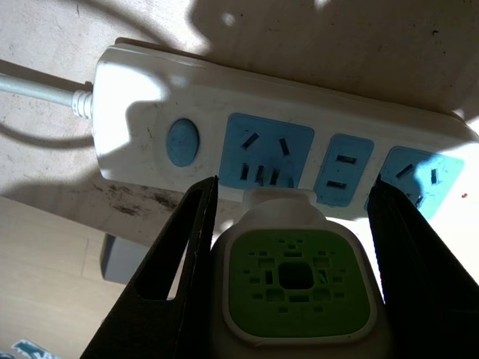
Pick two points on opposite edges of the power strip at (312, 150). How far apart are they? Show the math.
True span: about 15.4 cm
Edge pixels: (93, 106), (459, 181)
Span in the image = sqrt((459 - 93)^2 + (181 - 106)^2) = 374 px
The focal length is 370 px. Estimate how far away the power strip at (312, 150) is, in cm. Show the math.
Distance = focal length * true span / span in the image = 370 * 15.4 / 374 = 15.2 cm
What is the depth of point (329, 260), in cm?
9.3
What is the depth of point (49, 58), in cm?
15.6
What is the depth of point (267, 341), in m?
0.079
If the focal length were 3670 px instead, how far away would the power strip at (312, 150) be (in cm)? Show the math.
Distance = focal length * true span / span in the image = 3670 * 15.4 / 374 = 151.1 cm
